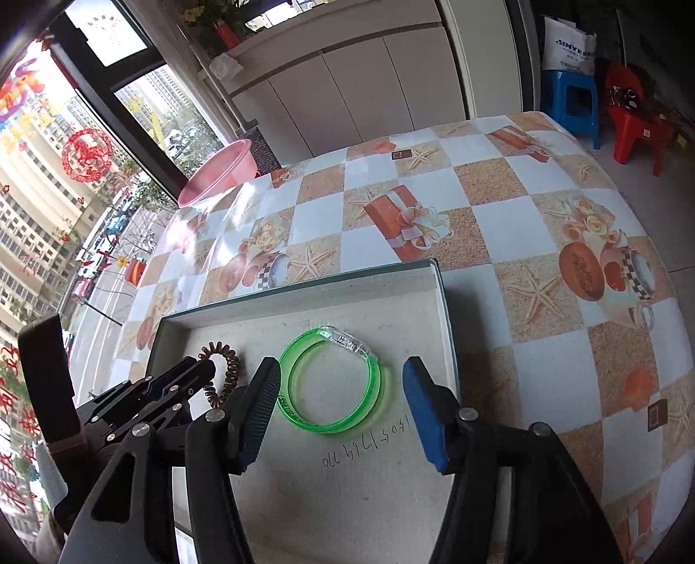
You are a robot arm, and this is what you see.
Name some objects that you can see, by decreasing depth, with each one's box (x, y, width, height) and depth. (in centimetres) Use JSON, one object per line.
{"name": "pink plastic basin", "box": [178, 139, 79, 68], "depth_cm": 79.6}
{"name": "green bracelet", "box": [278, 326, 103, 108], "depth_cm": 20.1}
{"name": "white shallow box", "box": [147, 260, 313, 304], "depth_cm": 13.4}

